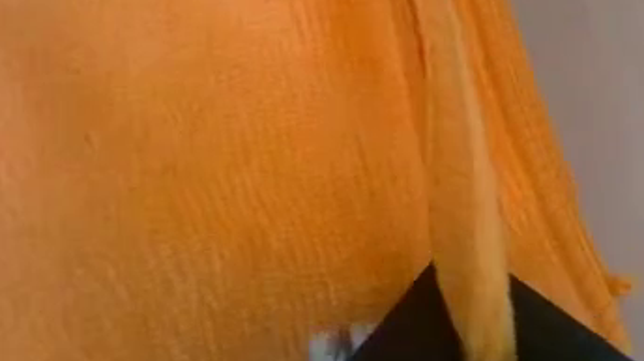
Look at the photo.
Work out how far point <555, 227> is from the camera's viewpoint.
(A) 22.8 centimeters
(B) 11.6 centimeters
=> B
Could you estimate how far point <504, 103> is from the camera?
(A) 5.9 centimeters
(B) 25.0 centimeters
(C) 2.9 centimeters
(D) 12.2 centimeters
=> D
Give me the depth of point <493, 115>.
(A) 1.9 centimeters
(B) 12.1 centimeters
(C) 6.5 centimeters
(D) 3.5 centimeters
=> B
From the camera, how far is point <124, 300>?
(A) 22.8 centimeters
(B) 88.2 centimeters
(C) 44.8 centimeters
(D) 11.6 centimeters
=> D
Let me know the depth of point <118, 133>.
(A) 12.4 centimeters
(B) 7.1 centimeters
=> A
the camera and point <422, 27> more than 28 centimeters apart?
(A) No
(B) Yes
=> A
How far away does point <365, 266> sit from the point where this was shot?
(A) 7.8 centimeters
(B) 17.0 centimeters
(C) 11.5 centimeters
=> C
